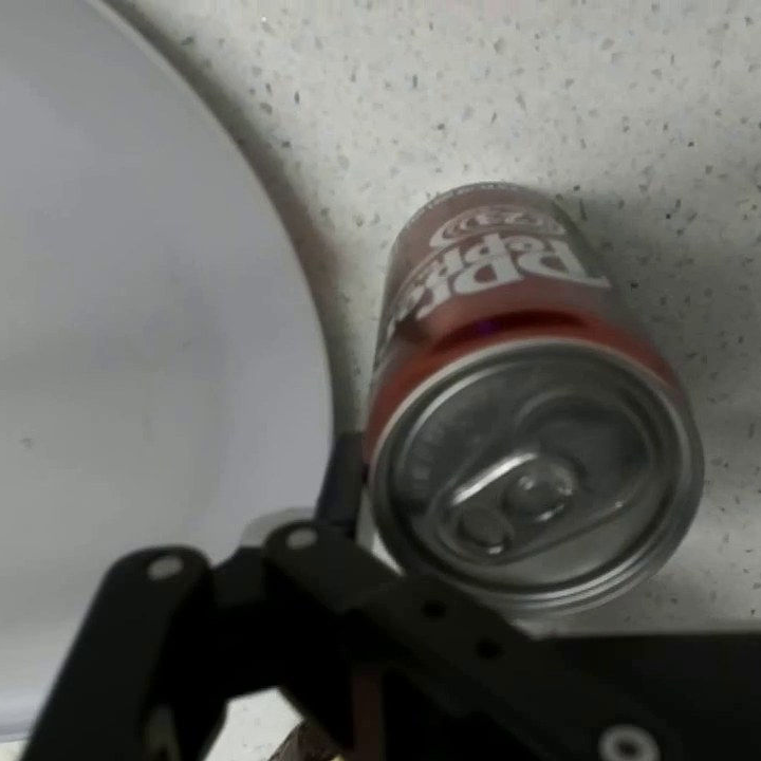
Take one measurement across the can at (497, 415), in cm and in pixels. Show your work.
True span ≈ 5.2 cm
Endpoints: (370, 501), (636, 322)
Span in the image = √((636 - 370)² + (501 - 322)²) = 321 px
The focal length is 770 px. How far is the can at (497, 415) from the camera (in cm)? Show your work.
Distance from the camera = focal length · true span / span in the image = 770 · 5.2 / 321 = 12.5 cm
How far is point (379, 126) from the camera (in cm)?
20.0
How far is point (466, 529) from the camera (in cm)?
12.8
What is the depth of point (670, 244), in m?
0.215
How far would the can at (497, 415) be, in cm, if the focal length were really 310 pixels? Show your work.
Distance from the camera = focal length · true span / span in the image = 310 · 5.2 / 321 = 5.0 cm
